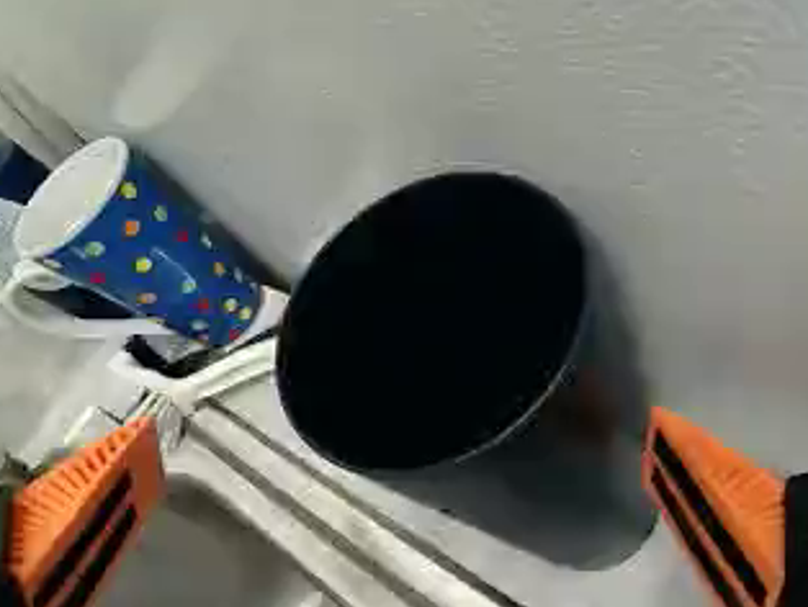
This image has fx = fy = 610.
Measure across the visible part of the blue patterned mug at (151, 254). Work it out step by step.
True size ~ 7.8 cm
Edge pixels: (128, 305), (181, 194)
Size in pixels = sqrt((181 - 128)**2 + (305 - 194)**2) = 123 px
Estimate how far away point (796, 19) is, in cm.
8.9
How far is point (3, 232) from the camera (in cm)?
40.1
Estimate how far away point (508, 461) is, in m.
0.14
